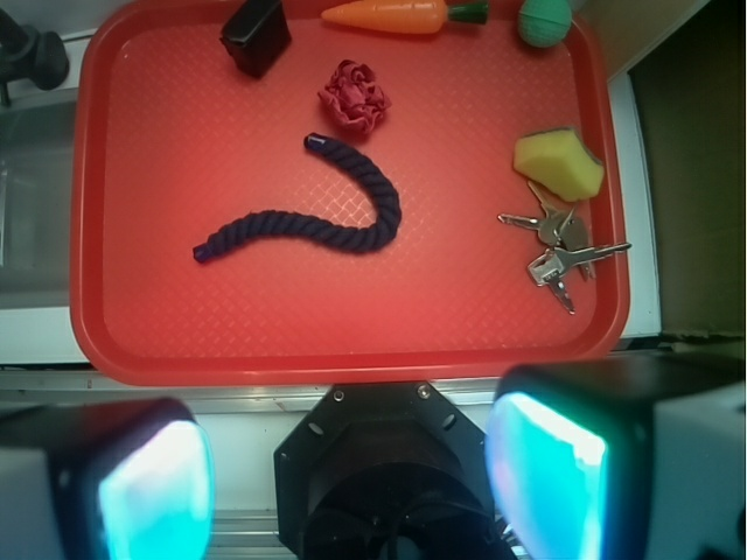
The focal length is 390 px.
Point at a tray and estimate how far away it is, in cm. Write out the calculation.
Location: (118, 302)
Opposite edges: (74, 193), (619, 193)
Apparent size = 619 - 74 = 545 px
Actual size ≈ 40.4 cm
Depth = focal length · actual size / apparent size = 390 · 40.4 / 545 = 28.9 cm
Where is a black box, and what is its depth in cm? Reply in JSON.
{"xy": [256, 35], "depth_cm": 25.5}
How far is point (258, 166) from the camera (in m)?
0.286
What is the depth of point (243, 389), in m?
0.276
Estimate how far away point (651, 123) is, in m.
0.296
